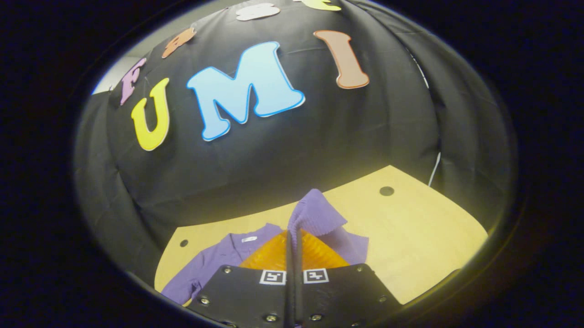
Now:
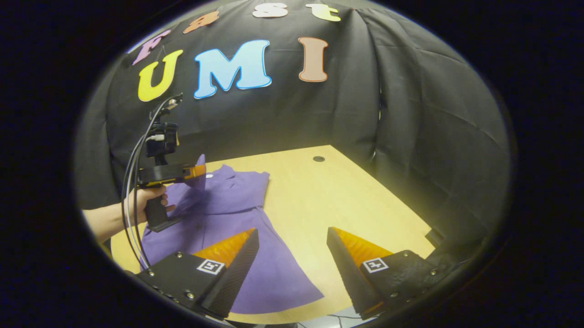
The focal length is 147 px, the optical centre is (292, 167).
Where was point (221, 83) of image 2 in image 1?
[233, 113]
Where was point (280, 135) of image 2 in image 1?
[335, 169]
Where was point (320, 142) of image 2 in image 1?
[379, 165]
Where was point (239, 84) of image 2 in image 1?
[258, 109]
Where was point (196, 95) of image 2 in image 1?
[205, 137]
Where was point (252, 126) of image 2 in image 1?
[295, 165]
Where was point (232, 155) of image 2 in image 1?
[275, 203]
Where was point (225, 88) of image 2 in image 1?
[241, 120]
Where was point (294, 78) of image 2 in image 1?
[333, 87]
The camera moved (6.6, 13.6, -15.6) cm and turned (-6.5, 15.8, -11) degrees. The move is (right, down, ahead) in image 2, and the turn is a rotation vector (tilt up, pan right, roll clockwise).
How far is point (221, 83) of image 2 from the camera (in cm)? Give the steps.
Same point in image 1: (233, 113)
Lens distortion: too large to triangulate
Depth ~ 46.2 cm
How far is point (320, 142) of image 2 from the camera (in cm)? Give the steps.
Same point in image 1: (379, 165)
Lens distortion: too large to triangulate
Depth ~ 75.5 cm
